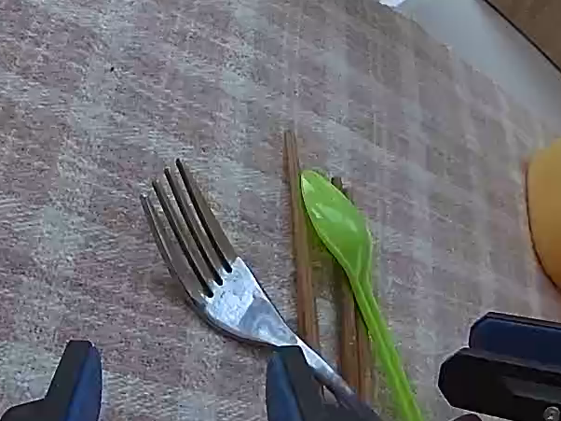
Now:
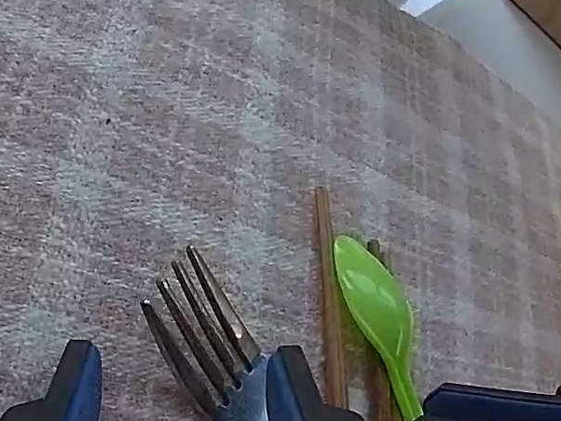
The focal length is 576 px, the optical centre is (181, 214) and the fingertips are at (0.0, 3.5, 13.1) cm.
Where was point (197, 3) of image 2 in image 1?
out of view
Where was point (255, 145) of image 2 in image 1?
[233, 96]
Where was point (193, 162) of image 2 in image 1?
[181, 106]
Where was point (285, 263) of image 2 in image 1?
[259, 190]
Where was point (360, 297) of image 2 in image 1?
[326, 223]
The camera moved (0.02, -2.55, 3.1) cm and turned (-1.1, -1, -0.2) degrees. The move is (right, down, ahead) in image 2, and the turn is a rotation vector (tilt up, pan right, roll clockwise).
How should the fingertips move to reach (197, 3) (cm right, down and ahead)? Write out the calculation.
Same point in image 1: out of view, so can't triangulate
Estimated depth ≈ 18.4 cm
Right of the camera ≈ 0.5 cm
Down from the camera ≈ -7.1 cm
Offset = (right, down, depth) − fingertips = (0.5, -7.1, 18.4) − (0.0, 3.5, 13.1) = (0.5, -10.6, 5.3) cm
Would closing now pinch that exact spot? no
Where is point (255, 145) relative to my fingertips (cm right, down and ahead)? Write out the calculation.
Same point in image 1: (233, 96)
Lens distortion: small
With the camera's turn undone = (233, 96) rotated by (1.1, 1, 0.2) degrees = (244, 84)
Parallax in y = 84 − 145 = -61 px
Pixels from centre = 84 − 214 = -130 px
Depth = (focal length × move down − pixels from centre × move ahead) ÷ parallax = (576 × (-2.55) − (-130) × 3.1) ÷ (-61) = (-1468.8 − (-403)) ÷ (-61) = -1065.8 ÷ (-61) = 17.5 cm
Right of the camera = (x − centre x) × depth ÷ focal length = (255 − 181) × 17.5 ÷ 576 = 2.2 cm
Down from the camera = (y − centre y) × depth ÷ focal length = (145 − 214) × 17.5 ÷ 576 = -2.1 cm
Offset = (right, down, depth) − fingertips = (2.2, -2.1, 17.5) − (0.0, 3.5, 13.1) = (2.2, -5.6, 4.4) cm
Would closing now pinch that exact spot? no
